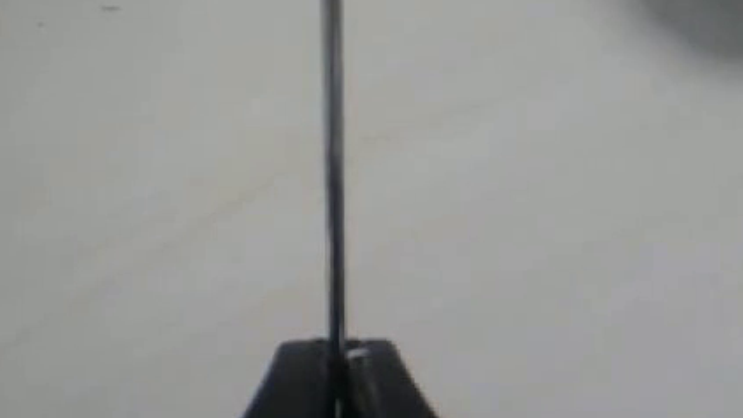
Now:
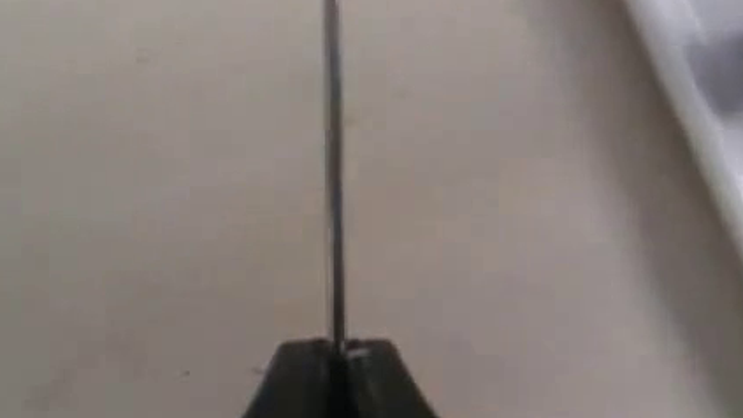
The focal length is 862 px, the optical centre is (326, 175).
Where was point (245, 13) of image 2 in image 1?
out of view
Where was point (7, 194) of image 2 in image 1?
out of view
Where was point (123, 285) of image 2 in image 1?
out of view
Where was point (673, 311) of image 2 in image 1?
out of view
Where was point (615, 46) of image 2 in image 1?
out of view
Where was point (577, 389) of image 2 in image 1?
out of view
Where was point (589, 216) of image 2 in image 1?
out of view
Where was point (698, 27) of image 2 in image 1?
out of view
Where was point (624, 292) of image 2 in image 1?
out of view
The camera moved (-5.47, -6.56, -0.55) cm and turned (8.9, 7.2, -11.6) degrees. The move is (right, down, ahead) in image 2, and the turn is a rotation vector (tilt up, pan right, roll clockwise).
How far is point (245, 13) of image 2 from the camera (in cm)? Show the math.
Same point in image 1: out of view, so can't triangulate
Estimated depth: about 22.4 cm
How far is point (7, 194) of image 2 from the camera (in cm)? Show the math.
Same point in image 1: out of view, so can't triangulate
Estimated depth: about 21.2 cm
